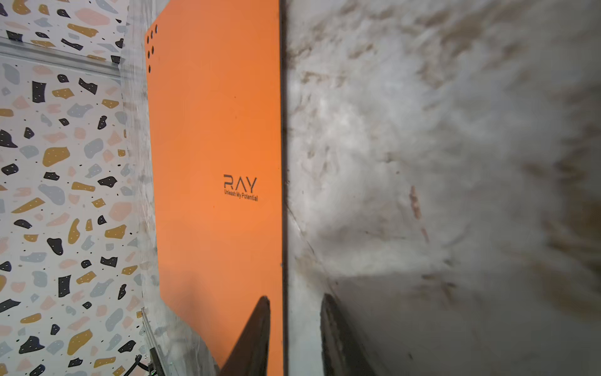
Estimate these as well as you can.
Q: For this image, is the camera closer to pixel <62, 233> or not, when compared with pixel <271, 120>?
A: No
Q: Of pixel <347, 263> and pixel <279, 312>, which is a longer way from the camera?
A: pixel <279, 312>
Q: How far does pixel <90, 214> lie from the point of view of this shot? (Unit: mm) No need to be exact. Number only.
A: 629
